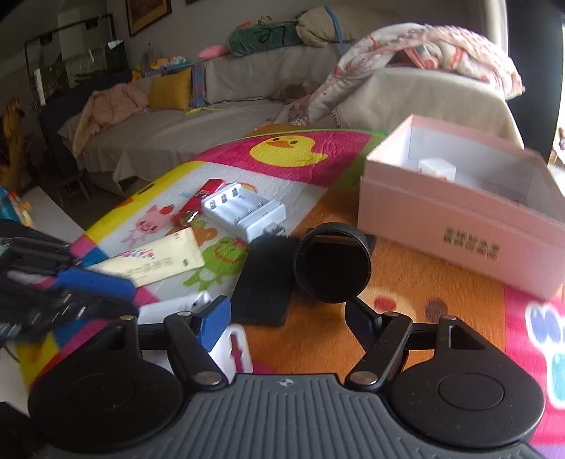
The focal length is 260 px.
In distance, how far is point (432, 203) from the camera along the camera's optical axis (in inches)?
6.69

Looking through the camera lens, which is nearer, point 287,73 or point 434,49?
point 434,49

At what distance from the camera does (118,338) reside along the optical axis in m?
0.072

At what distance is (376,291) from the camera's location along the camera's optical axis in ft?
0.577

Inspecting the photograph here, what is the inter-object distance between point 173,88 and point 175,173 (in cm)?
133.7

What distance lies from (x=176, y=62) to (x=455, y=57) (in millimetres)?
1822

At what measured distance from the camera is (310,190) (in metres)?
0.289

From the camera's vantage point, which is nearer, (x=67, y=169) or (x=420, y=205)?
(x=420, y=205)

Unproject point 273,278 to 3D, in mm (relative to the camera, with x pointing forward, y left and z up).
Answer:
(187, 9, -29)

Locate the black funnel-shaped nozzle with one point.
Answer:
(332, 263)

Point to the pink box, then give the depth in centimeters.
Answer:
(459,208), 15.8 centimeters

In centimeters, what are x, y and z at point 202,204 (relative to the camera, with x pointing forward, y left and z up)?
(25.5, 8.4, 3.4)

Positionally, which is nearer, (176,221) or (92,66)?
(176,221)

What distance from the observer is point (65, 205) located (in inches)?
58.47

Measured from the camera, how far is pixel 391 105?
39.7cm

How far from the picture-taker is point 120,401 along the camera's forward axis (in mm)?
42

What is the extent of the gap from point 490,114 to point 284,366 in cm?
46.4

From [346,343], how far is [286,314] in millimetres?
42

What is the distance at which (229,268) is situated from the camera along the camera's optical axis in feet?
0.679
